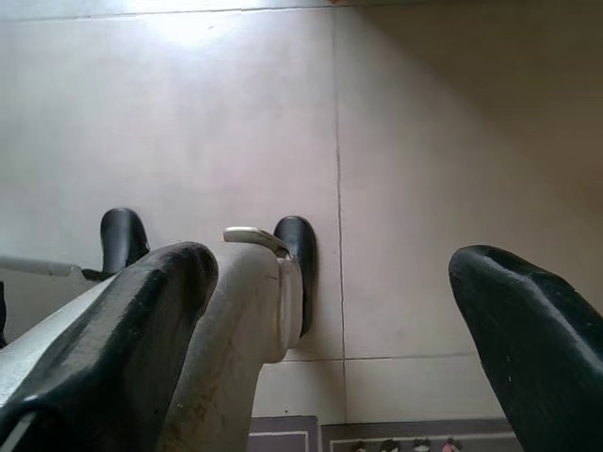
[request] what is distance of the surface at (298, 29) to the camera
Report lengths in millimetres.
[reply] 610 mm
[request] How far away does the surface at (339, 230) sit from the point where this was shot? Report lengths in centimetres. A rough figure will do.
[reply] 63 cm
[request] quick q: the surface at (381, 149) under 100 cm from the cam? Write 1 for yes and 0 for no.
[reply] 1
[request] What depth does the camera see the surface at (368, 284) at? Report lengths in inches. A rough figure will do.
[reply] 25 in
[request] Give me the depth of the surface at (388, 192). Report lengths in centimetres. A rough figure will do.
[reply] 62 cm
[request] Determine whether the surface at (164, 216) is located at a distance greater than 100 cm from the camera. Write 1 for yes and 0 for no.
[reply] 0
